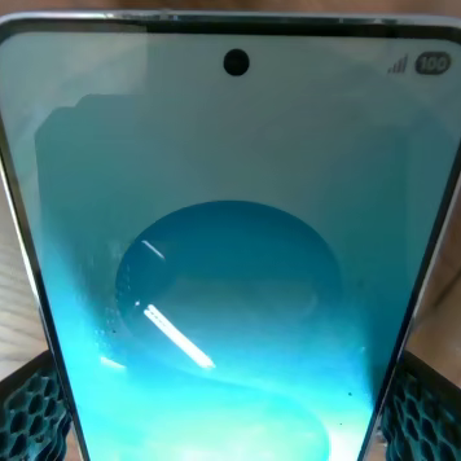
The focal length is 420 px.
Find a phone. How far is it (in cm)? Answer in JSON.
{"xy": [233, 145], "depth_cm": 6.0}
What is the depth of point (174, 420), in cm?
9.1
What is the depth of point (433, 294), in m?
0.47
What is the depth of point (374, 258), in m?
0.07
